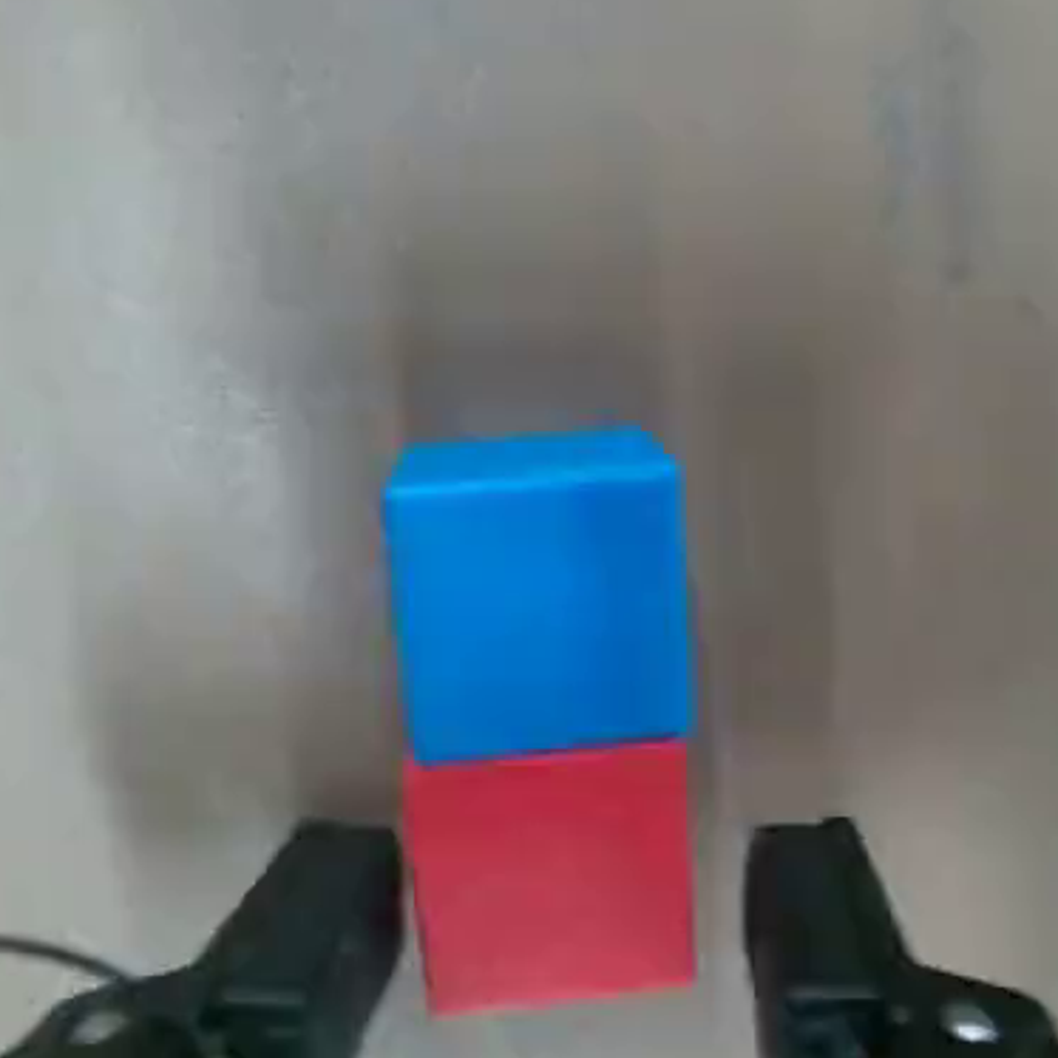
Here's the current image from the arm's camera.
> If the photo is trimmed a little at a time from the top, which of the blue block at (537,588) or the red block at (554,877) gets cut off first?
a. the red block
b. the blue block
b
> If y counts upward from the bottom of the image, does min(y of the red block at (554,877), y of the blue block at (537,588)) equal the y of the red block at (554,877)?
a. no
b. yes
b
